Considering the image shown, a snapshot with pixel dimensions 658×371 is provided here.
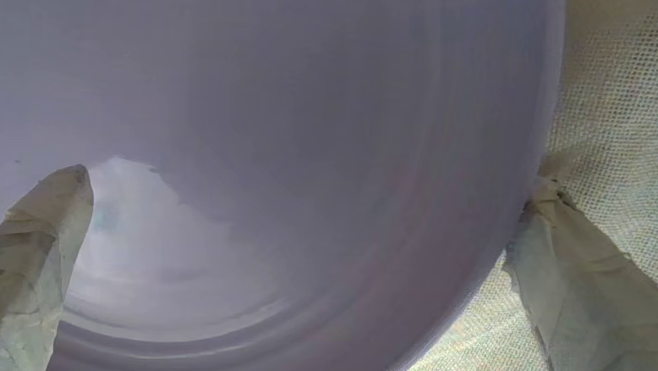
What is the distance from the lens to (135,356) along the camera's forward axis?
0.141 metres

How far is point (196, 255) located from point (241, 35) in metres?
0.055

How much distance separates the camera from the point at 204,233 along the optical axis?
13.5 cm

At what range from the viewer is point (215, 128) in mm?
130

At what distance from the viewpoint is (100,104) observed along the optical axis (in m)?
0.134

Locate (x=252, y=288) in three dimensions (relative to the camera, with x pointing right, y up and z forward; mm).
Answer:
(-19, -26, 135)

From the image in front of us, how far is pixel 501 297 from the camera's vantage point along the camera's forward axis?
122 mm

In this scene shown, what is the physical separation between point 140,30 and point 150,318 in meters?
0.075

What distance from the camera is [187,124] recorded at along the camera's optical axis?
131 millimetres

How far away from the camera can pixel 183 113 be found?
5.16 inches

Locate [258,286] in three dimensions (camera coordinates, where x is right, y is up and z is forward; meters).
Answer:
(-0.018, -0.025, 0.134)

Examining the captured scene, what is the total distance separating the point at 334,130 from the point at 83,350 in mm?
92

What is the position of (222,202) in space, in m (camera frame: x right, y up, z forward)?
(-0.026, -0.004, 0.133)

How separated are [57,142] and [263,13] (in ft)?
0.215

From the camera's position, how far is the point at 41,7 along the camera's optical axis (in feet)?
0.428

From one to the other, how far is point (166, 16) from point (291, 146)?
43 mm

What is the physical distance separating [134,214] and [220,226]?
2.4 cm

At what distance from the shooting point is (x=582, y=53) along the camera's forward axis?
110mm
